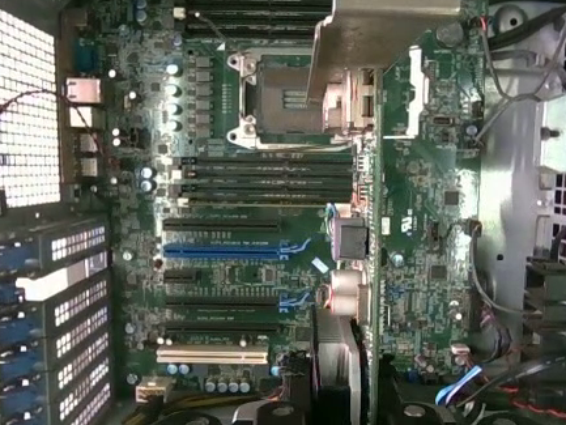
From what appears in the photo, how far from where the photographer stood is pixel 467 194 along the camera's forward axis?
0.39 m

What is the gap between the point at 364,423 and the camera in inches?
4.75

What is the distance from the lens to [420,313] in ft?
1.32

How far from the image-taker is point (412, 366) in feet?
1.33

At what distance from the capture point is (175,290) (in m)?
0.41

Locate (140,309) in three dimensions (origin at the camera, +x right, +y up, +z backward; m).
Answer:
(-0.112, -0.077, -0.411)

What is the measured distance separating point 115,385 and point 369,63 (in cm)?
37.8

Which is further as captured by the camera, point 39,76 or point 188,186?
point 188,186

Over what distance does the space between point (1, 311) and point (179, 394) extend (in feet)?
0.55

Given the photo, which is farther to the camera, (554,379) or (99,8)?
(99,8)

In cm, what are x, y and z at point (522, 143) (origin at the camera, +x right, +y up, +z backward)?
(19.0, 5.5, -40.0)

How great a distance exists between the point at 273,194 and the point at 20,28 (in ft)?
0.64

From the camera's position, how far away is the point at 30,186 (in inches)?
12.93

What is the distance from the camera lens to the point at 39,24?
1.106 ft

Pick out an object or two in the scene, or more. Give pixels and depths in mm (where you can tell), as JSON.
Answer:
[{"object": "motherboard", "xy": [232, 178], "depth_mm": 396}, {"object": "gpu", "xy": [369, 220]}]

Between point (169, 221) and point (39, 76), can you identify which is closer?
point (39, 76)

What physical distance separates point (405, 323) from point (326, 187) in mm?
126

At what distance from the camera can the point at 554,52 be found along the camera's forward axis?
1.182 ft
